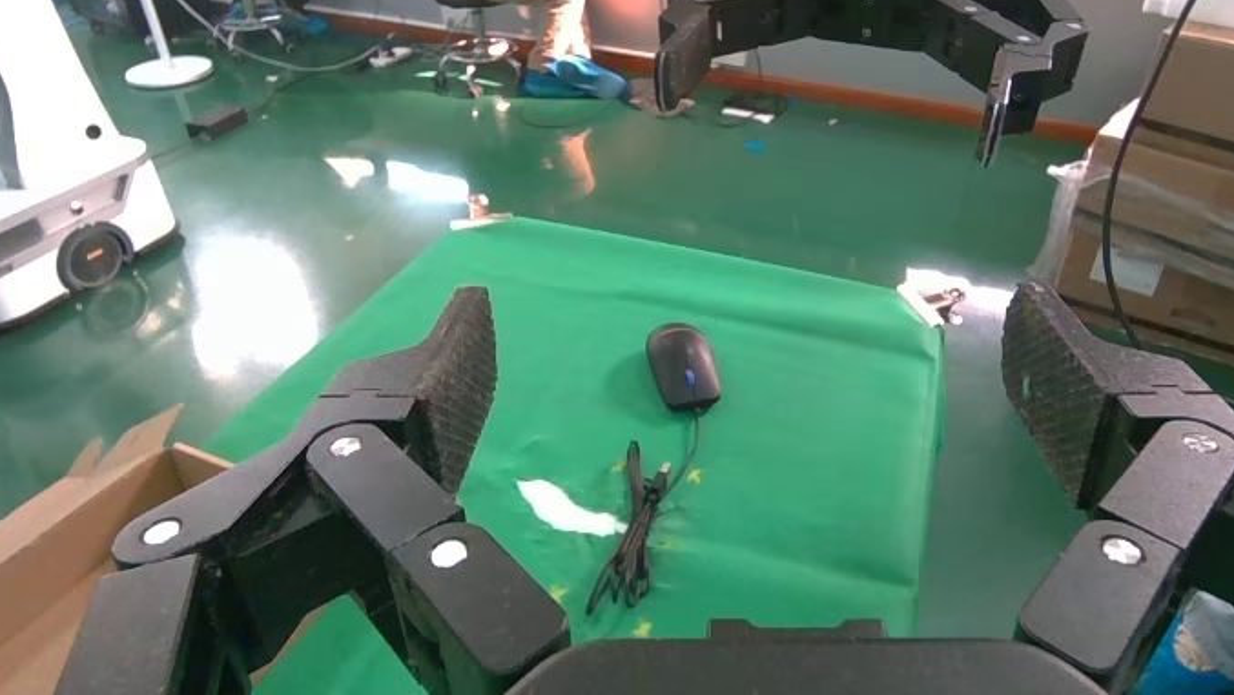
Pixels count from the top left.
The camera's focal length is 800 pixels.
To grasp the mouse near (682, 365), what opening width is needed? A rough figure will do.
Around 6 centimeters
